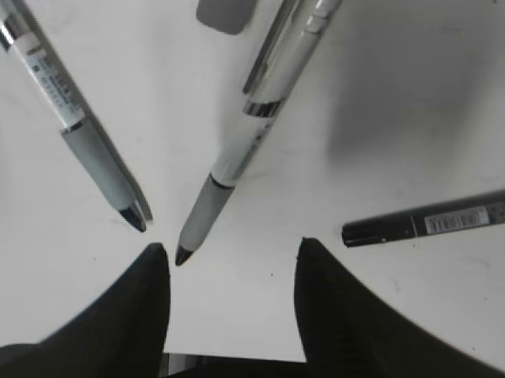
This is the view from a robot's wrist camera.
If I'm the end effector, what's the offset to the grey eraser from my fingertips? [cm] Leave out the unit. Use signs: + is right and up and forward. -0.2, +6.9, +3.0
